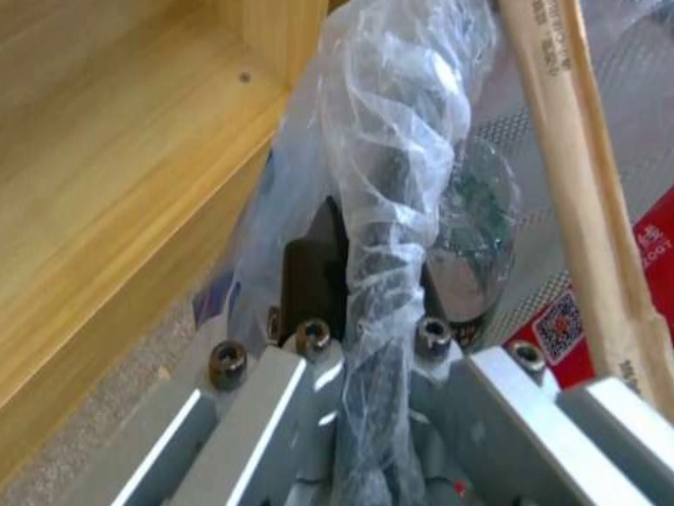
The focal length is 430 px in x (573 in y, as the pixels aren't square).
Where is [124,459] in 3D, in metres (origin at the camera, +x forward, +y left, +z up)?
(0.070, 0.036, -0.026)

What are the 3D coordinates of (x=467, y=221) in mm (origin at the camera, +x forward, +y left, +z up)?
(170, -51, 10)

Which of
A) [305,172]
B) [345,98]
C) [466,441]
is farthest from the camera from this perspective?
[305,172]

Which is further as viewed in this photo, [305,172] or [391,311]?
[305,172]

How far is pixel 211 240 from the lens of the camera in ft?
1.52

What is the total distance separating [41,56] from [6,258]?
20.0 cm

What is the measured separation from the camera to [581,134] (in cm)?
10.5

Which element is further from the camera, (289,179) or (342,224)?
(289,179)

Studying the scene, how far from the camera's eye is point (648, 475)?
0.236 feet

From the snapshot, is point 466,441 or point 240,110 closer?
point 466,441

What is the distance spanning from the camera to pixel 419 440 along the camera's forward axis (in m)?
0.10

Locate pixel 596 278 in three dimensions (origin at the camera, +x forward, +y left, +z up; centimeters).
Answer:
(10.8, -6.3, -0.5)

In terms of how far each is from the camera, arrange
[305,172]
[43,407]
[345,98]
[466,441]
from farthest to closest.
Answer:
1. [43,407]
2. [305,172]
3. [345,98]
4. [466,441]

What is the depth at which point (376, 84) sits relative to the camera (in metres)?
0.11

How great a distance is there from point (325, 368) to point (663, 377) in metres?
0.08

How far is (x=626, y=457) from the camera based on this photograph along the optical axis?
0.247 ft

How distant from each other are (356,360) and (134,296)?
1.164 ft

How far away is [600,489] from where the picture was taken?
0.06 metres

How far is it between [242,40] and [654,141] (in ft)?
1.47

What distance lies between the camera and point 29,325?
0.34m

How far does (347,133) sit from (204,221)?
347 millimetres

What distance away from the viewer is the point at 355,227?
0.11 metres

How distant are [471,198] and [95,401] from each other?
1.314 feet
